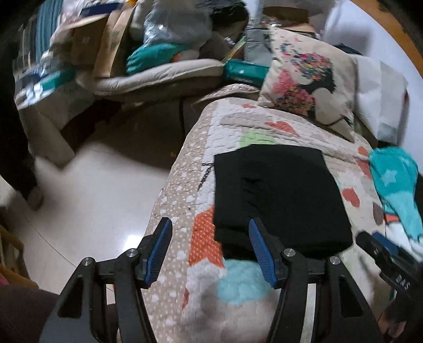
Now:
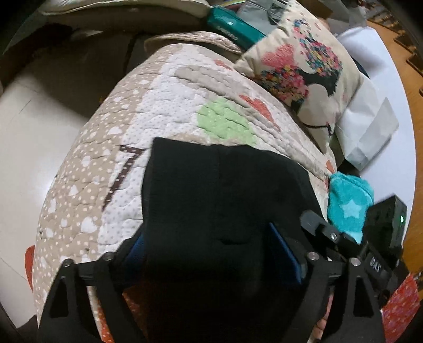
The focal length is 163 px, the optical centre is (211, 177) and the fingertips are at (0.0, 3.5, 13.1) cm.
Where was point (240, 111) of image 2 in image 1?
[266, 133]
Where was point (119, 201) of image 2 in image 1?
[206, 185]
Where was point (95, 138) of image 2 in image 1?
[186, 164]
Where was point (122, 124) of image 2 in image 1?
[200, 155]
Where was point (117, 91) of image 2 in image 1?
[189, 140]
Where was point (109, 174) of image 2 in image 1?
[199, 176]
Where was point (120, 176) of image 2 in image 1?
[205, 175]
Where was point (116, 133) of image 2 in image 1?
[198, 159]
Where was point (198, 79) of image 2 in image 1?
[234, 122]
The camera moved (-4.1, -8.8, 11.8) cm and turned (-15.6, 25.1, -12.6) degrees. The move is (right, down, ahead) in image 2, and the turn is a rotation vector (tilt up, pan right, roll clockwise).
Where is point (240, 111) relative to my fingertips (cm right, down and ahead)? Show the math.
Match in image 1: (266, 133)
Lens distortion: too large to triangulate
Depth by eye ≈ 23.5 cm
Right of the camera ≈ 4.5 cm
Down from the camera ≈ -10.2 cm
Offset = (right, down, depth) − fingertips = (4.5, -10.2, 23.5) − (0.0, 3.5, 13.1) = (4.5, -13.7, 10.4) cm
Would closing now pinch that exact spot? no
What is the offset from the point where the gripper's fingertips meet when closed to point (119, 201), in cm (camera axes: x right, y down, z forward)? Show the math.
Match in image 1: (206, 185)
Lens distortion: large, but it has little effect on this depth
Without the rotation = (206, 185) rotated by (15.6, -25.1, 12.6) degrees = (131, 127)
Parallax in y = 127 − 201 = -74 px
Pixels from centre = 127 − 177 = -50 px
Depth = (focal length × move down − pixels from centre × move ahead) ÷ parallax = (163 × (-8.8) − (-50) × 11.8) ÷ (-74) = (-1434.4 − (-590)) ÷ (-74) = -844.4 ÷ (-74) = 11.4 cm
Right of the camera ≈ -7.3 cm
Down from the camera ≈ 1.9 cm
Offset = (right, down, depth) − fingertips = (-7.3, 1.9, 11.4) − (0.0, 3.5, 13.1) = (-7.3, -1.6, -1.7) cm
Would closing now pinch that exact spot? no
